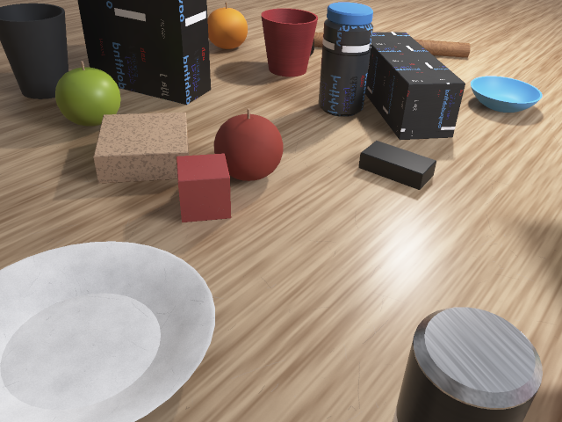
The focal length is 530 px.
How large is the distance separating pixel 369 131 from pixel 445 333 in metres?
0.48

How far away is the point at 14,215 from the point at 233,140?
212 millimetres

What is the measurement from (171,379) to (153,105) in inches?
18.10

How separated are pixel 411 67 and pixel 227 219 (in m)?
0.33

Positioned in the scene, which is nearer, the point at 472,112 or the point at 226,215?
the point at 226,215

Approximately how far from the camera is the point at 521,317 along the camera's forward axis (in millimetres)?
414

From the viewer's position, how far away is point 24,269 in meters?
0.42

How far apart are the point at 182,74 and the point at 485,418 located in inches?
23.52

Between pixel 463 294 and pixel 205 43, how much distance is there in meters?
0.48

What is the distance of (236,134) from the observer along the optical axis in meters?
0.53

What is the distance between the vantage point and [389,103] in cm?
68.4

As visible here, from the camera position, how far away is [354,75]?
0.67 m

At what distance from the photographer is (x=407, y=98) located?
0.63 metres

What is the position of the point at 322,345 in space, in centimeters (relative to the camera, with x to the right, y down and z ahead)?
(3.1, 9.8, 38.8)

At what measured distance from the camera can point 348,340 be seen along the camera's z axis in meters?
0.39

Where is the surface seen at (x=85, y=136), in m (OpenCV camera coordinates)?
(-0.227, -0.087, 0.639)

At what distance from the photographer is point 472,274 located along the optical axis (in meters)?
0.46

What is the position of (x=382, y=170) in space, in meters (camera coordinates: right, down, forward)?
(0.112, -0.044, 0.582)

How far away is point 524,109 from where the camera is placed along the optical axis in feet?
2.39
